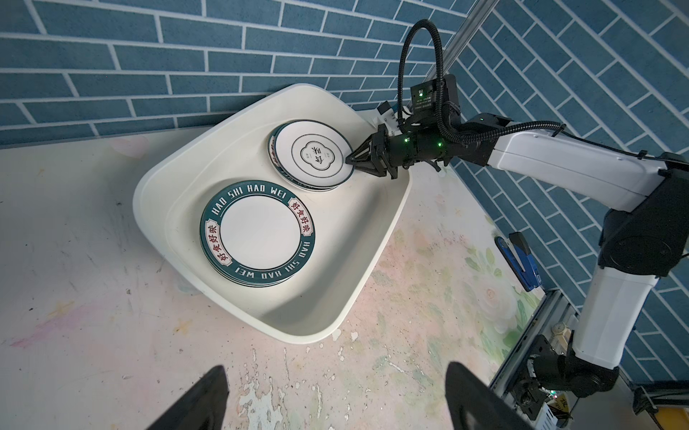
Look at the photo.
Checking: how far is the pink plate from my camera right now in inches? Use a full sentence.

I don't see any pink plate in this image.

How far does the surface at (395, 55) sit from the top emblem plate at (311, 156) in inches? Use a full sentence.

The vector from the top emblem plate at (311, 156) to the surface at (395, 55) has a length of 14.4 inches.

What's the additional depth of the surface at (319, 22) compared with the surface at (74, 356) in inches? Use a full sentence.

Subtracting the depth of the surface at (74, 356) from that of the surface at (319, 22) gives 7.0 inches.

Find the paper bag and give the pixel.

No paper bag in view, so I can't say.

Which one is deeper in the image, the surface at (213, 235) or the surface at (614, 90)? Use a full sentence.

Between the surface at (614, 90) and the surface at (213, 235), the greater distance from the camera belongs to the surface at (614, 90).

